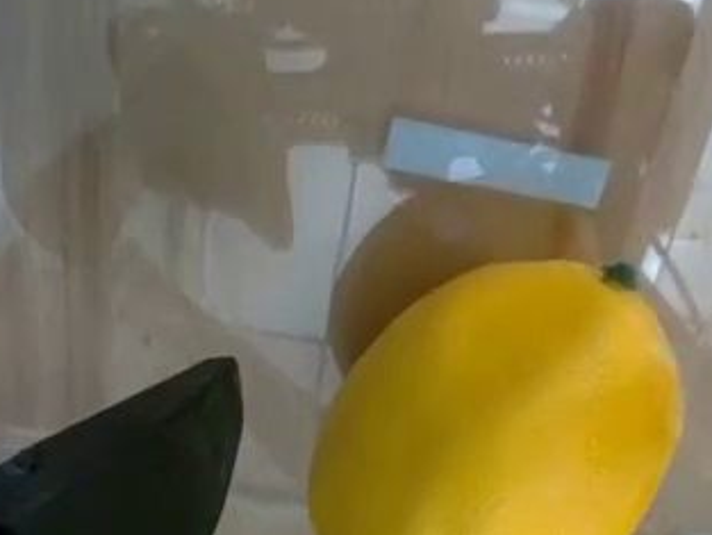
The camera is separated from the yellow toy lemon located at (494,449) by 98 millimetres.
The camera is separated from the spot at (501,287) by 108 millimetres.
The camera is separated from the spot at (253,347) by 149 millimetres.
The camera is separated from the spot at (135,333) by 148 millimetres.
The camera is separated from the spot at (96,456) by 75 millimetres.
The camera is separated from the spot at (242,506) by 168 millimetres.
